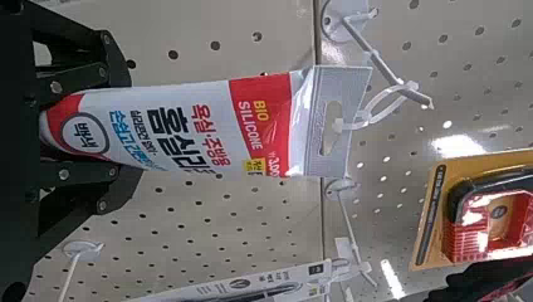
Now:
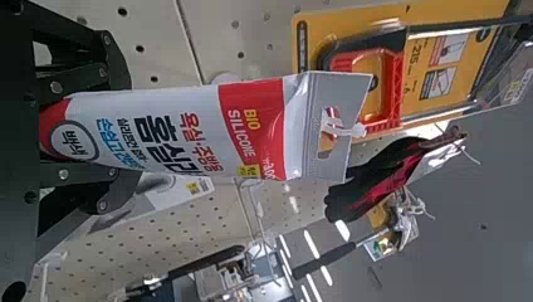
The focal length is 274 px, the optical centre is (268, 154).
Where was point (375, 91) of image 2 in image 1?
[501, 219]
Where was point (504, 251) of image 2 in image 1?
out of view
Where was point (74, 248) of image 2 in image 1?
out of view
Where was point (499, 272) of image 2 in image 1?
out of view
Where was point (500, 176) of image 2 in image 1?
out of view
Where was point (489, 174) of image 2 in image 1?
out of view
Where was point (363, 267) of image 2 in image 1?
out of view
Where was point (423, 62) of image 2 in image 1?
out of view
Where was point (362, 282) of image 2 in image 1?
out of view
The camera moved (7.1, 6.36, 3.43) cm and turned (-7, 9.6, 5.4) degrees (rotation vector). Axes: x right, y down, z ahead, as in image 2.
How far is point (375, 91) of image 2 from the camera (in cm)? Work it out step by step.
Match in image 1: (501, 219)
Lens distortion: small
With the camera's turn undone = (501, 219) rotated by (7, -9.6, -5.4) degrees = (431, 162)
Parallax in y = 162 - 91 = 71 px
Pixels from centre = 162 - 154 = 8 px
Depth = (focal length * move down - pixels from centre * move ahead) / parallax = (274 * 6.36 - 8 * 3.43) / 71 = (1742.64 - 27.44) / 71 = 1715.2 / 71 = 24.2 cm
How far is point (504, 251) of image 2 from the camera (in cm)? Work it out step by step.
Match in image 1: out of view, so can't triangulate
Depth ≈ 154.8 cm
